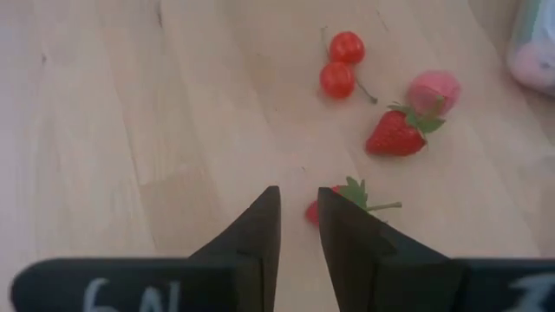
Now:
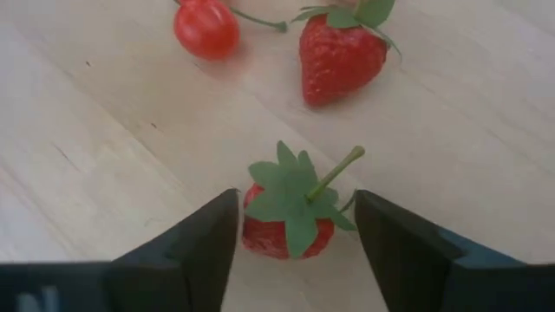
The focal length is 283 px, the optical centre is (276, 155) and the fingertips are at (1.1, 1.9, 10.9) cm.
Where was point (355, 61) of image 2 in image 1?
[405, 143]
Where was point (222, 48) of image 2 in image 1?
[340, 95]
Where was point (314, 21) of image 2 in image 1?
[397, 112]
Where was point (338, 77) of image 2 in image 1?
[393, 145]
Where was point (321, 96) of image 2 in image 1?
[377, 149]
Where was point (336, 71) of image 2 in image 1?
[394, 142]
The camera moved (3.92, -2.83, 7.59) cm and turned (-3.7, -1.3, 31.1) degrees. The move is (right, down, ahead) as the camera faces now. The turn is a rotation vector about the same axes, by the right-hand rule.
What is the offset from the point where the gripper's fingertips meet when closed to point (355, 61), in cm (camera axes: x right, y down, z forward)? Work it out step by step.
Match in image 1: (405, 143)
Lens distortion: small
With the camera's turn undone = (405, 143) rotated by (3.7, 1.3, -31.1) degrees = (384, 57)
Disparity in x = 384 - 355 = 29 px
Pixels from centre = 384 - 276 = 108 px
Depth = (focal length * move right - pixels from centre * move ahead) / disparity = (283 * 3.92 - 108 * 7.59) / 29 = (1109.36 - 819.72) / 29 = 289.64 / 29 = 10.0 cm
Right of the camera = (x - centre x) * depth / focal length = (355 - 276) * 10.0 / 283 = 2.8 cm
Down from the camera = (y - centre y) * depth / focal length = (61 - 155) * 10.0 / 283 = -3.3 cm
Offset = (right, down, depth) - fingertips = (2.8, -3.3, 10.0) - (1.1, 1.9, 10.9) = (1.7, -5.2, -0.9) cm
Between the fingers? no
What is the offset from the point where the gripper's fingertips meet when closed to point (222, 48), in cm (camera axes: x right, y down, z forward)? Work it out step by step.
Match in image 1: (340, 95)
Lens distortion: small
With the camera's turn undone = (340, 95) rotated by (3.7, 1.3, -31.1) degrees = (302, 49)
Disparity in x = 302 - 222 = 80 px
Pixels from centre = 302 - 276 = 26 px
Depth = (focal length * move right - pixels from centre * move ahead) / disparity = (283 * 3.92 - 26 * 7.59) / 80 = (1109.36 - 197.34) / 80 = 912.02 / 80 = 11.4 cm
Right of the camera = (x - centre x) * depth / focal length = (222 - 276) * 11.4 / 283 = -2.2 cm
Down from the camera = (y - centre y) * depth / focal length = (48 - 155) * 11.4 / 283 = -4.3 cm
Offset = (right, down, depth) - fingertips = (-2.2, -4.3, 11.4) - (1.1, 1.9, 10.9) = (-3.3, -6.2, 0.5) cm
Between the fingers? no
